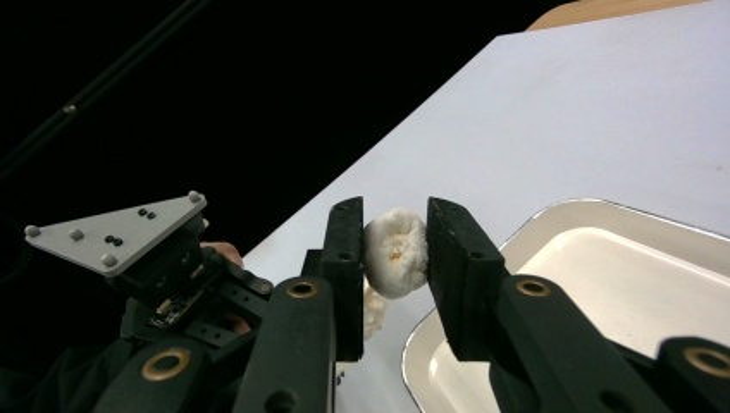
**Question:** i need the depth for point (x=38, y=240)
(Unit: centimeters)
**Answer:** 18.9cm

**Question:** Could you check which is nearer to the camera, point (x=414, y=116) or point (x=531, y=167)?
**Answer:** Point (x=531, y=167)

**Question:** Point (x=90, y=241) is how far from the camera? (Unit: centimeters)
**Answer:** 18.5cm

**Question:** Please compare point (x=610, y=95) and point (x=419, y=343) and say which is nearer to the camera.
**Answer:** Point (x=419, y=343)

**Question:** How far is point (x=660, y=49) from where the picture was taken? (Unit: centimeters)
**Answer:** 29.7cm

